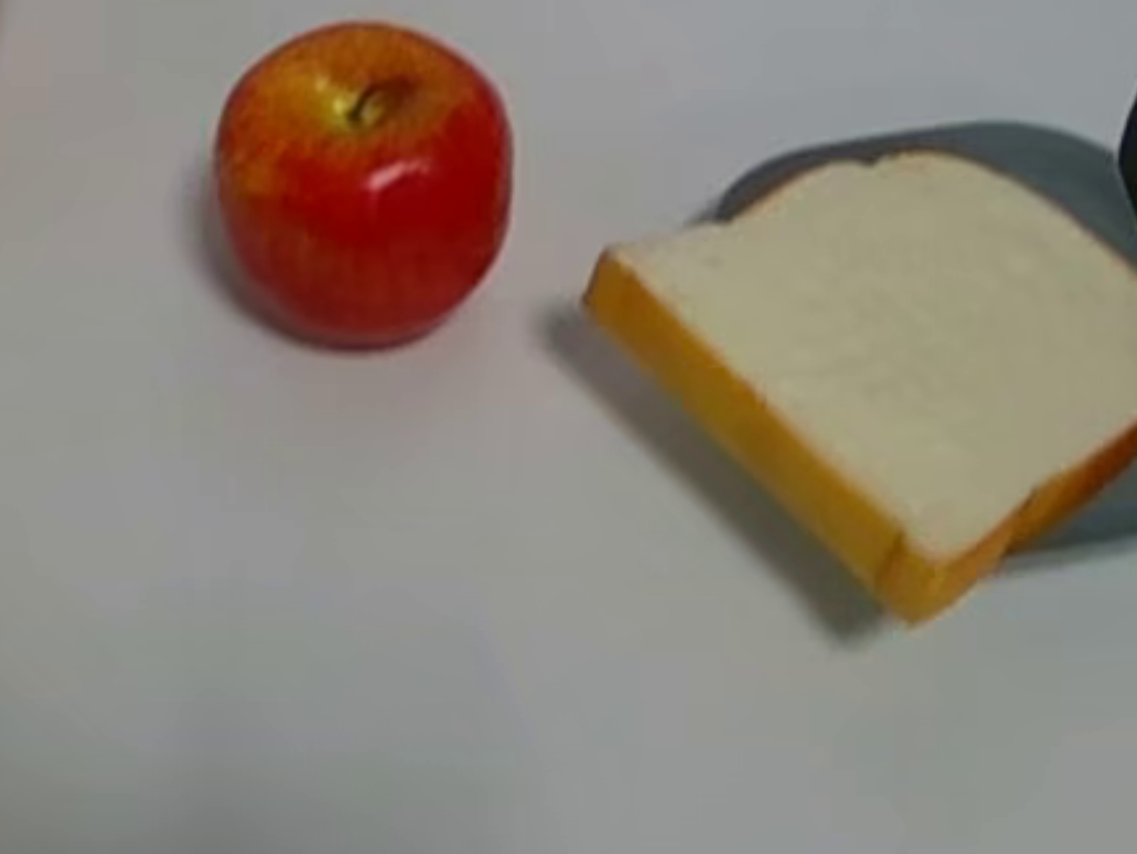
Input: What width must the gripper clear to close on the red apple at pixel (368, 143)?
Output: Approximately 7.3 cm
Input: would the bread at pixel (904, 332) be more than 4.6 cm across
(yes/no)
Output: Yes
Input: How far is the red apple at pixel (368, 143) from the bread at pixel (904, 332)?
Output: Approximately 13.5 cm
